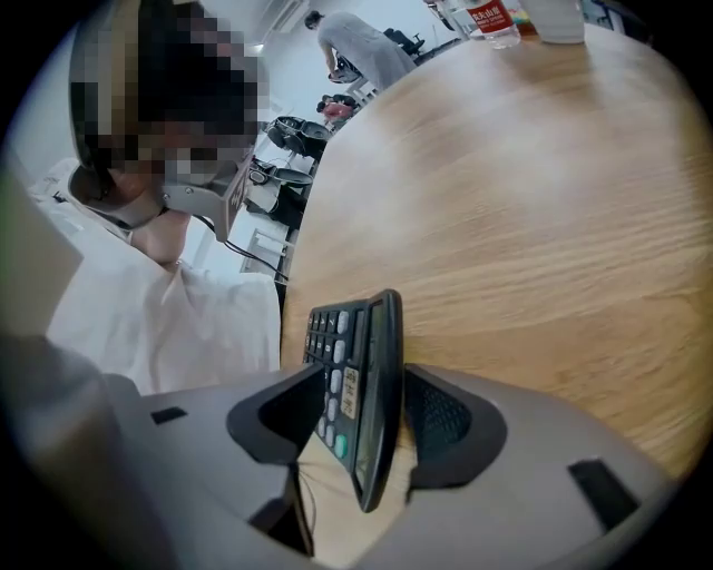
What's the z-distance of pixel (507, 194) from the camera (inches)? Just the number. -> 3.3
